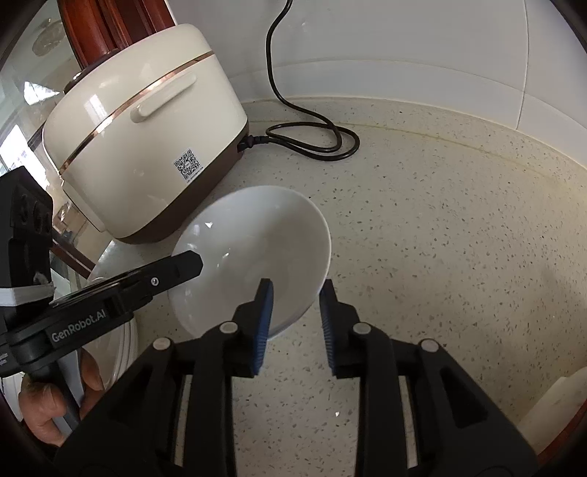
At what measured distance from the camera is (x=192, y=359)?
0.213 feet

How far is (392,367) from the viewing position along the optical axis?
57mm

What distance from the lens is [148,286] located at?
106 mm

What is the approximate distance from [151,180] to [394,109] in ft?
0.96

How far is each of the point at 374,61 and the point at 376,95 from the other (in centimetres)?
4.8

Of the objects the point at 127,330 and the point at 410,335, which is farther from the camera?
the point at 127,330

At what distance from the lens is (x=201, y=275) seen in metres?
0.15

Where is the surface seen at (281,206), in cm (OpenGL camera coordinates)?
(-1.1, 1.7, -15.3)

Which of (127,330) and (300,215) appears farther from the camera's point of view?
(127,330)

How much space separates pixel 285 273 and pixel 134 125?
0.621 feet

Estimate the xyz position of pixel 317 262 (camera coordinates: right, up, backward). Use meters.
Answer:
(0.011, -0.017, -0.123)

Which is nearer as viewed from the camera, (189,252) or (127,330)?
(189,252)

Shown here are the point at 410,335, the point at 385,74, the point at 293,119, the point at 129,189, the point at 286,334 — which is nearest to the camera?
the point at 410,335

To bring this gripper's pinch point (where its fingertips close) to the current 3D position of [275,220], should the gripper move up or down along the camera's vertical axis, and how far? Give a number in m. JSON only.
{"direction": "up", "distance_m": 0.044}

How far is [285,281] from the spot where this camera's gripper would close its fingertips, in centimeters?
2.0

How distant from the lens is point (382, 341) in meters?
0.07

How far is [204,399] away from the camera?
0.04 m

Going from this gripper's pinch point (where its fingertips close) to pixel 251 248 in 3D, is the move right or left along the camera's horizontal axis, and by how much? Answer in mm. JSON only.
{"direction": "left", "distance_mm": 36}

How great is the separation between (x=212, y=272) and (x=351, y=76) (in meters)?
0.28

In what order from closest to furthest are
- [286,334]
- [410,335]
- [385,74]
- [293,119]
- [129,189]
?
[410,335] → [286,334] → [129,189] → [385,74] → [293,119]

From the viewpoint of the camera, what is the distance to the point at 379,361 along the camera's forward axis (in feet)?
0.20

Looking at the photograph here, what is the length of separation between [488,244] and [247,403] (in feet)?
0.73

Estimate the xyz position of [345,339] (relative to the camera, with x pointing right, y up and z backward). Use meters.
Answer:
(0.018, -0.040, -0.075)

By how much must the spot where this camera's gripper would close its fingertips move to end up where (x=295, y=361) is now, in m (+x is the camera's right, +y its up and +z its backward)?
(-0.002, -0.052, -0.007)

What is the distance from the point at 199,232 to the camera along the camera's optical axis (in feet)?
0.53

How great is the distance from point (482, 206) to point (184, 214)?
1.053 ft

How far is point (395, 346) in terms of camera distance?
0.234 feet
